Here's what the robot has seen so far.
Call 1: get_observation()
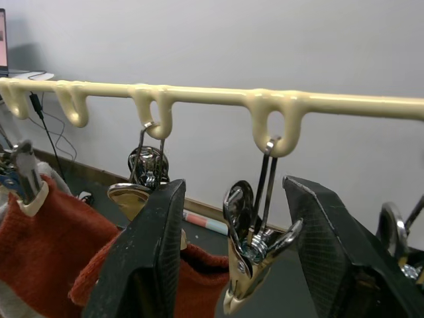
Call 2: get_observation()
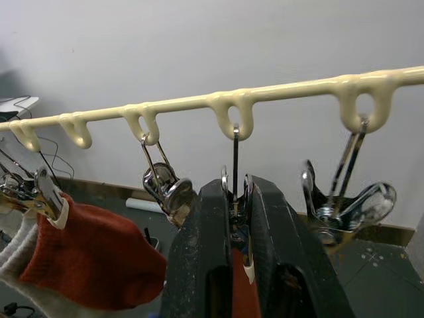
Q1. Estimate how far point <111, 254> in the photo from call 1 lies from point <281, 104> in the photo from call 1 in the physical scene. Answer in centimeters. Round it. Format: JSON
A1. {"estimate_cm": 8}

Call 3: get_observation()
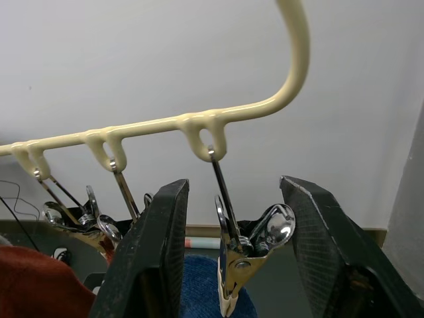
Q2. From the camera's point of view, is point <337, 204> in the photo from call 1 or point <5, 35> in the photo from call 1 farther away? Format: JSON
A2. {"estimate": "point <5, 35> in the photo from call 1"}

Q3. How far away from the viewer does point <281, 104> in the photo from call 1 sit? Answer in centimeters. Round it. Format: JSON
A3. {"estimate_cm": 10}

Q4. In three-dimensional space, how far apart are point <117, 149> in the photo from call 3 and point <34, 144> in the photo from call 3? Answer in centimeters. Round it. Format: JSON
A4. {"estimate_cm": 5}

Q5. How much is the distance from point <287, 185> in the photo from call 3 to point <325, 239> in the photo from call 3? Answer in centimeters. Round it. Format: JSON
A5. {"estimate_cm": 3}

